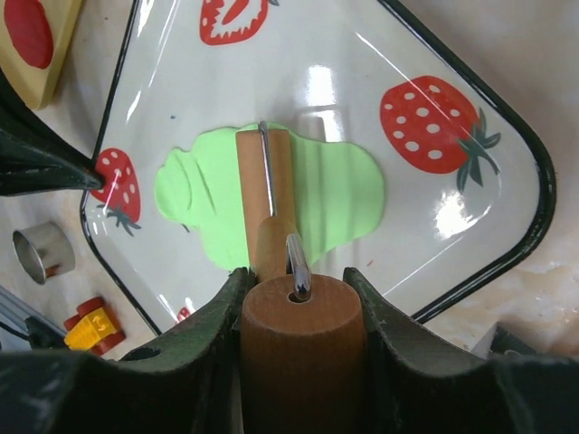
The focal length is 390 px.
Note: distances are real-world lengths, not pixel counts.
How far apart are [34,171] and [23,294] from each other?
0.41 metres

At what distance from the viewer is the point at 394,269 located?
0.23 meters

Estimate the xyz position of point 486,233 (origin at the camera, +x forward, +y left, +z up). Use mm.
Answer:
(188, -98, -8)

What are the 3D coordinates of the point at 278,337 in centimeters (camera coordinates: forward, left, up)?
(8.4, 0.2, -2.6)

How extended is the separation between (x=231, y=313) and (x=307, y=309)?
0.74 inches

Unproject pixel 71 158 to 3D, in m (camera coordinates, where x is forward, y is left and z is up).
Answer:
(0.342, 0.184, 0.049)

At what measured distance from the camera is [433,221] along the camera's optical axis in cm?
20.1

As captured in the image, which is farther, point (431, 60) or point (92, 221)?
point (92, 221)

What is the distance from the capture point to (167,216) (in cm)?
33.6

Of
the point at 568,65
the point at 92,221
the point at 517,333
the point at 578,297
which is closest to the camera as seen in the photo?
the point at 568,65

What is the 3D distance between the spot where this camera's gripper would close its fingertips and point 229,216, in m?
0.15

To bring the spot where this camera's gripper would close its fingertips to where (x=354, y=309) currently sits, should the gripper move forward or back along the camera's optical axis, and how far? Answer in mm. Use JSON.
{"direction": "back", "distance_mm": 56}

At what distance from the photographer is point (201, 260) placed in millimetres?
333

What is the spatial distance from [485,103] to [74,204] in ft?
1.39

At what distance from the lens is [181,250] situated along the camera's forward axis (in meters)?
0.35

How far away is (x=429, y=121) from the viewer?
0.19m

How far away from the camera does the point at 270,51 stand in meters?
0.23

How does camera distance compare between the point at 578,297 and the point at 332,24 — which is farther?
the point at 332,24

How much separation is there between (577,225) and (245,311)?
0.517 ft

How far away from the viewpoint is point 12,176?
1.105ft

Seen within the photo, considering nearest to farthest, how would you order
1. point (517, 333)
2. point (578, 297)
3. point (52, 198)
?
point (578, 297) → point (517, 333) → point (52, 198)

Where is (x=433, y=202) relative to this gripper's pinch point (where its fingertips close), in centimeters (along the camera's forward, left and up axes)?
(4.9, -6.8, 2.9)

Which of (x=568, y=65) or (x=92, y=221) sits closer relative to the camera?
(x=568, y=65)

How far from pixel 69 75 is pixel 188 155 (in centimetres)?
16.2

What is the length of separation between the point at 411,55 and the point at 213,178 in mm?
161

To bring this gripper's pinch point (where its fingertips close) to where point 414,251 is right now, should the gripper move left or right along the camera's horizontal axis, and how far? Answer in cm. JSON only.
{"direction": "right", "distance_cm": 6.3}

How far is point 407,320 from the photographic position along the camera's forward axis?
90 millimetres
